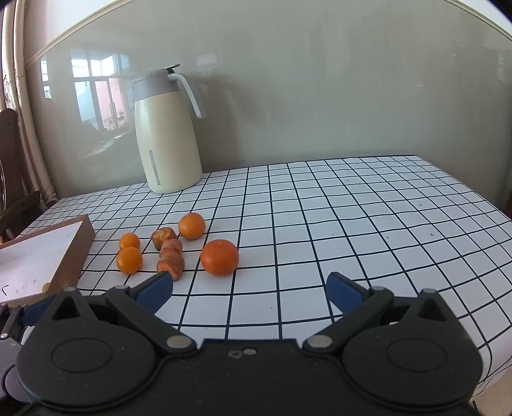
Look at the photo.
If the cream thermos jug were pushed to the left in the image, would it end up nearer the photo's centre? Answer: no
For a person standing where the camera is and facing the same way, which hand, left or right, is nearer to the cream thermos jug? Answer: left
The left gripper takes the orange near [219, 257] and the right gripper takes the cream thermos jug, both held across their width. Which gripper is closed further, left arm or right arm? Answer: left arm
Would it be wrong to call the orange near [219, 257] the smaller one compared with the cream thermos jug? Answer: no
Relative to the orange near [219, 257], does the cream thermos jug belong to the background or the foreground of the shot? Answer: the background
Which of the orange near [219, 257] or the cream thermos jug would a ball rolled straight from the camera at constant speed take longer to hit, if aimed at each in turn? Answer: the cream thermos jug
